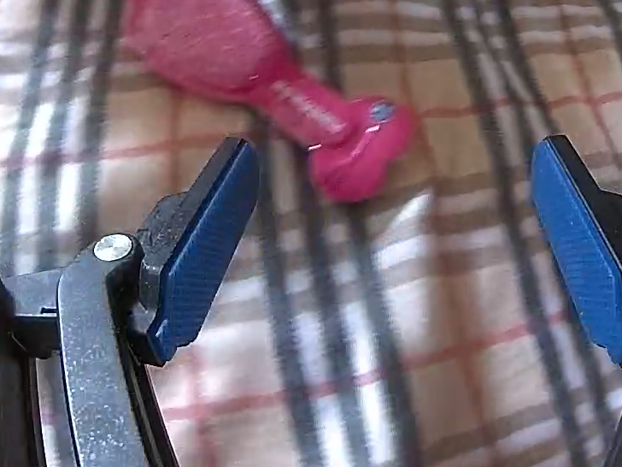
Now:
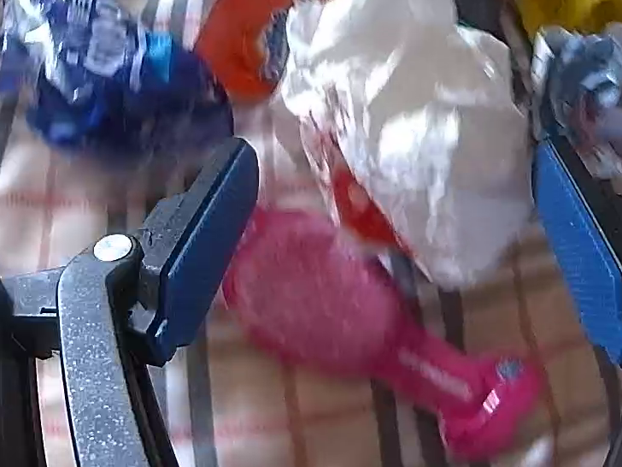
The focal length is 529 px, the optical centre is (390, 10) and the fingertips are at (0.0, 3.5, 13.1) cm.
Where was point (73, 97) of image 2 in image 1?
out of view
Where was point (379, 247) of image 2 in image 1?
out of view
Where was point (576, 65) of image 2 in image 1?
out of view
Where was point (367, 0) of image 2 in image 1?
out of view
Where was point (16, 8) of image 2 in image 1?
out of view
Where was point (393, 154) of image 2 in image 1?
out of view
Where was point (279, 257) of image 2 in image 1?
[176, 0]
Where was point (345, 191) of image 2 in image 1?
out of view
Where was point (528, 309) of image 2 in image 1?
[410, 72]
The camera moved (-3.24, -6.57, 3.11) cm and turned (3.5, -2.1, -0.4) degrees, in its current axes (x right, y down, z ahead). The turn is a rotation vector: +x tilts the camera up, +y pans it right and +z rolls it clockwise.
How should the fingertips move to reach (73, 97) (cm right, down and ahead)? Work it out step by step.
Same point in image 1: out of view, so can't triangulate
Depth by eye ≈ 11.9 cm
Right of the camera ≈ -8.3 cm
Down from the camera ≈ 2.3 cm
Offset = (right, down, depth) − fingertips = (-8.3, 2.3, 11.9) − (0.0, 3.5, 13.1) = (-8.3, -1.2, -1.2) cm
If I closed now, would that point be between the fingertips? no
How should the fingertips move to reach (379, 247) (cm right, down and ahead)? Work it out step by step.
Same point in image 1: out of view, so can't triangulate
Depth by eye ≈ 15.2 cm
Right of the camera ≈ -0.3 cm
Down from the camera ≈ 7.3 cm
Offset = (right, down, depth) − fingertips = (-0.3, 7.3, 15.2) − (0.0, 3.5, 13.1) = (-0.3, 3.8, 2.1) cm
If I closed now, would that point be between the fingertips? no
